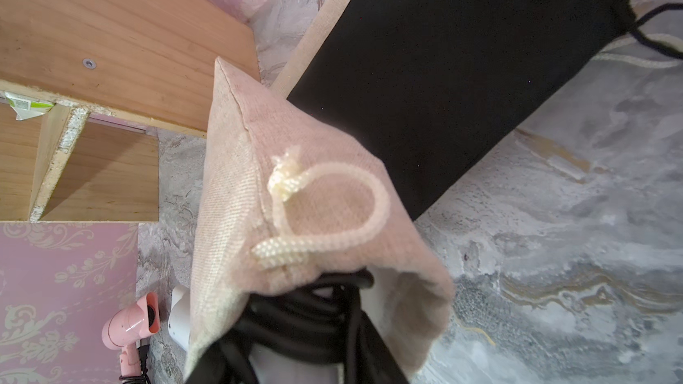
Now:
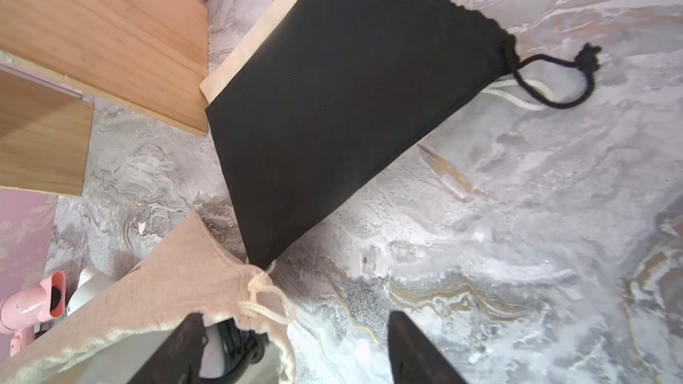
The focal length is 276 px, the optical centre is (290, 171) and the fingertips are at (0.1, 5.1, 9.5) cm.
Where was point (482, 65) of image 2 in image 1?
[590, 30]
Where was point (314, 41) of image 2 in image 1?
[374, 40]
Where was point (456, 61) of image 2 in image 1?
[552, 31]
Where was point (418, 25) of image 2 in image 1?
[495, 1]
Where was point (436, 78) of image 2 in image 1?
[529, 55]
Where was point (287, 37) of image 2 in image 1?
[344, 42]
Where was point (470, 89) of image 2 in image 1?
[577, 58]
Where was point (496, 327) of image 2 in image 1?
[651, 321]
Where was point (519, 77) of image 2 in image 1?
[639, 35]
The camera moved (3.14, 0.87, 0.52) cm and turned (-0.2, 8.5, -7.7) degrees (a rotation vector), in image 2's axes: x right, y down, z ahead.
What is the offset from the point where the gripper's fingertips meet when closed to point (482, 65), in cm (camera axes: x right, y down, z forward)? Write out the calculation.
In image 1: (590, 30)
Lens distortion: small
Corrected for the turn = (590, 30) rotated by (0.2, -8.5, 7.7) degrees = (526, 81)
Disparity in x = 526 − 482 = 44 px
Pixels from centre = 526 − 290 = 236 px
Depth = (focal length × move right − pixels from centre × move ahead) / disparity = (276 × 3.14 − 236 × 0.52) / 44 = (866.64 − 122.72) / 44 = 743.92 / 44 = 16.9 cm
Right of the camera ≈ 11.8 cm
Down from the camera ≈ -6.1 cm
From the fingertips = (right, down, depth) − fingertips = (11.8, -6.1, 16.9) − (0.1, 5.1, 9.5) = (11.7, -11.2, 7.4) cm
Between the fingers? no
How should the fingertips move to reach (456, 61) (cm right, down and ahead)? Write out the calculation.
In image 1: (552, 31)
Lens distortion: small
Corrected for the turn = (552, 31) rotated by (0.2, -8.5, 7.7) degrees = (497, 76)
Disparity in x = 497 − 456 = 41 px
Pixels from centre = 497 − 290 = 207 px
Depth = (focal length × move right − pixels from centre × move ahead) / disparity = (276 × 3.14 − 207 × 0.52) / 41 = (866.64 − 107.64) / 41 = 759 / 41 = 18.5 cm
Right of the camera ≈ 11.1 cm
Down from the camera ≈ -6.9 cm
From the fingertips = (right, down, depth) − fingertips = (11.1, -6.9, 18.5) − (0.1, 5.1, 9.5) = (11.0, -12.0, 9.0) cm
Between the fingers? no
